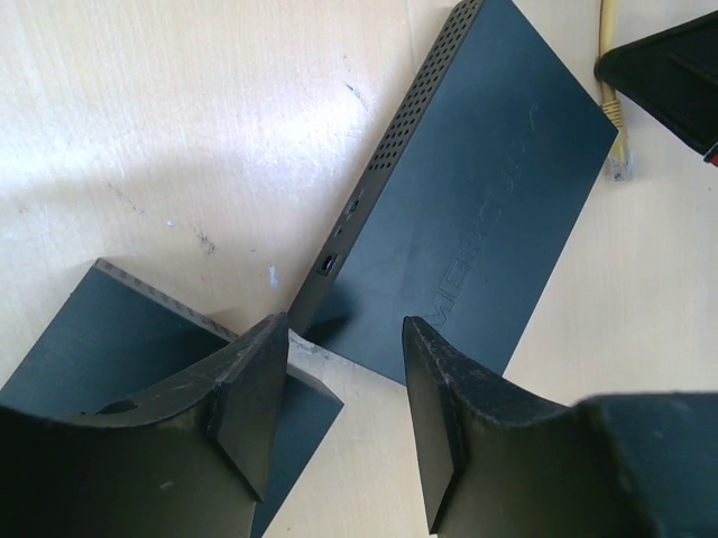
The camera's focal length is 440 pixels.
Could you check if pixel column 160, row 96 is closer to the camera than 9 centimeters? no
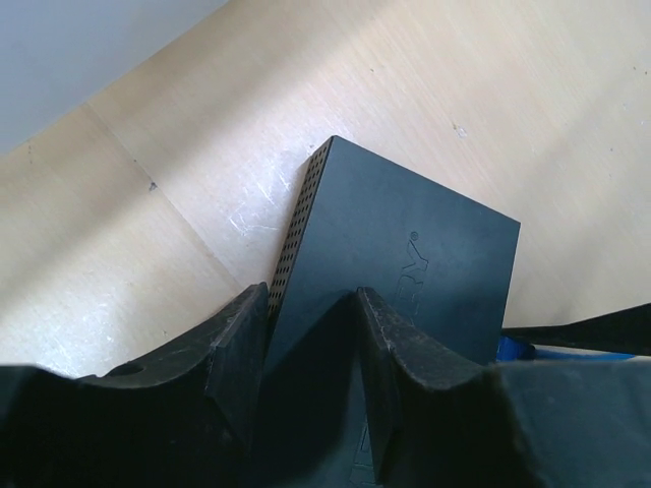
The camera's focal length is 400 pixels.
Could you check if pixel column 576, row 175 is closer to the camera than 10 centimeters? no
